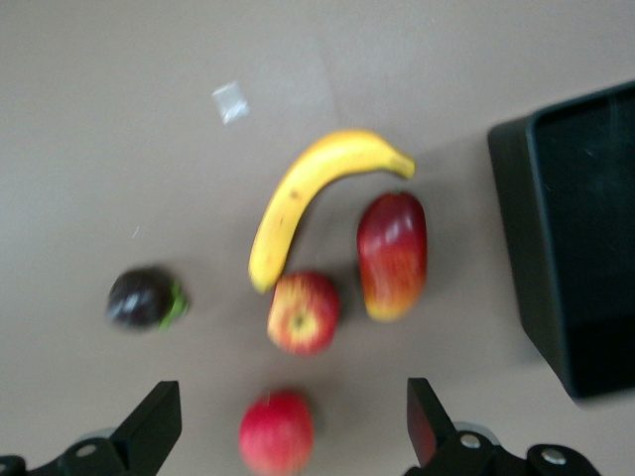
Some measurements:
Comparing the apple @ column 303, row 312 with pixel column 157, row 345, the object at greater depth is pixel column 157, row 345.
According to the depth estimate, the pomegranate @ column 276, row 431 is 37.9 cm from the camera.
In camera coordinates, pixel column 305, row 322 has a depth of 34.7 cm.
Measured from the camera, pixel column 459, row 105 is 34.6 cm away.
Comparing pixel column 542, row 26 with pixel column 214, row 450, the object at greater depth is pixel column 214, row 450.
